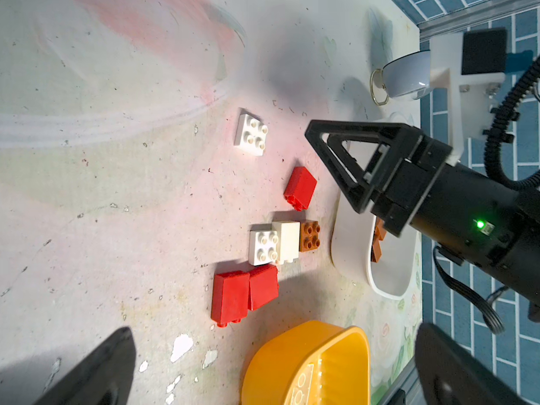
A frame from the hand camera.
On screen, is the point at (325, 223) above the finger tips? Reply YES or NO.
YES.
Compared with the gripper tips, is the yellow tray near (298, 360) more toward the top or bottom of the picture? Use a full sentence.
The yellow tray near (298, 360) is nearer the bottom of the picture than the gripper tips.
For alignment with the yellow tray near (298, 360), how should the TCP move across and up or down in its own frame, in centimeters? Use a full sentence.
To line the gripper up with the yellow tray near (298, 360) in its own frame, it should move 2.4 cm to the right and 18.4 cm down.
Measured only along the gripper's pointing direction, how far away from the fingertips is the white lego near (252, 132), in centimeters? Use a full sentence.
The approach-axis offset between the TCP and the white lego near (252, 132) is 22.6 cm.
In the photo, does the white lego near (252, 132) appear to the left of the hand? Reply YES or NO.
YES.
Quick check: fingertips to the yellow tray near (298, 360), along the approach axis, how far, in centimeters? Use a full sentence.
The axial distance from the jaws to the yellow tray near (298, 360) is 10.8 cm.
